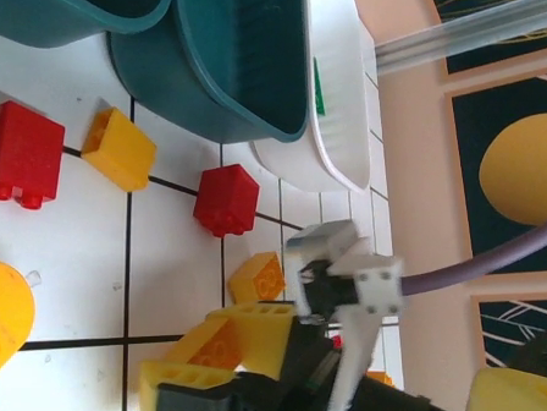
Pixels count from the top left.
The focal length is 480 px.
Suppose a robot drags the red brick located at x=20, y=154 a little to the left. Relative to the image, is that toward the centre or away from the centre?
=> away from the centre
If the image were flipped top-to-bottom, would the red brick located at x=20, y=154 lie to the left or right of the small yellow brick located at x=119, y=148?
=> left
Which side of centre would the small yellow brick located at x=119, y=148 appear on in a copy of this photo wrongly mirrored left-to-right once, right or left?
=> right
